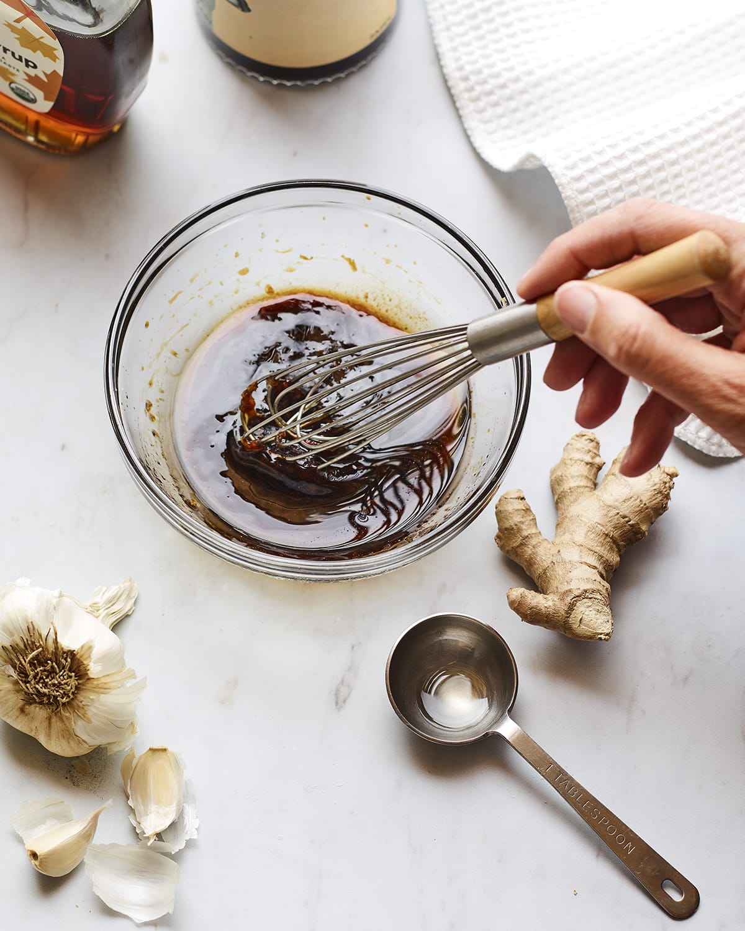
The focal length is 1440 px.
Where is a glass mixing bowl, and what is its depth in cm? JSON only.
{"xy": [314, 262], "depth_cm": 50.4}
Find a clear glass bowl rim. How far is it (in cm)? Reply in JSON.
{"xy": [294, 562], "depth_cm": 44.1}
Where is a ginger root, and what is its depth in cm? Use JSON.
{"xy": [579, 538], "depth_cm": 47.1}
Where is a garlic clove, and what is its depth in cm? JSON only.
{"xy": [58, 839], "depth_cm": 44.2}
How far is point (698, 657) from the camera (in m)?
0.481
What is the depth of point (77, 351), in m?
0.495
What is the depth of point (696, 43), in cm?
50.8
